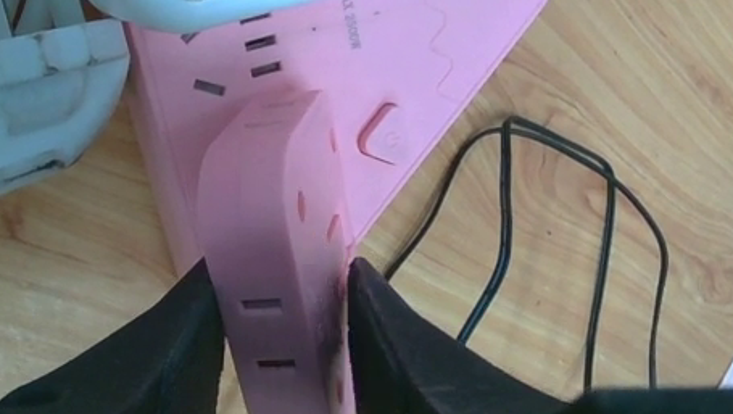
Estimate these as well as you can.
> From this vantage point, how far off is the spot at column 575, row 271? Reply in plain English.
The camera is 0.32m from the spot at column 575, row 271.
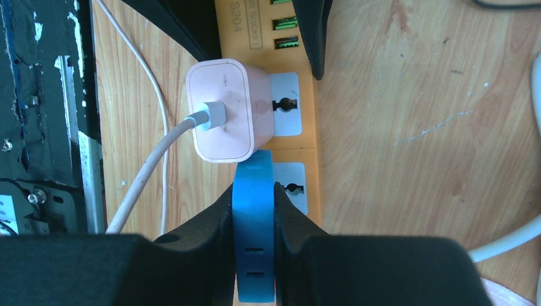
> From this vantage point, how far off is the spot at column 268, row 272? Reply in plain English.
The camera is 0.11m from the spot at column 268, row 272.
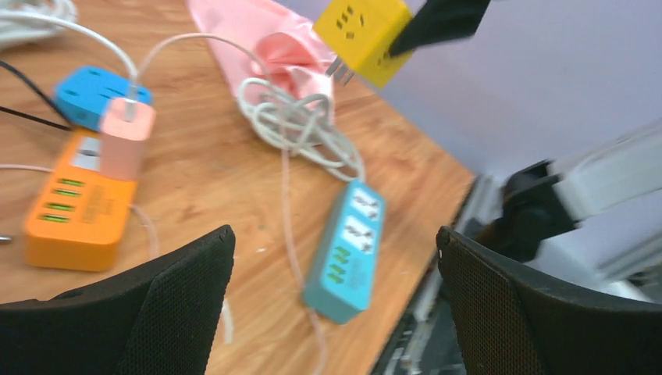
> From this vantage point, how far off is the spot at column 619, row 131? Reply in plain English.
The camera is 0.57m from the spot at column 619, row 131.
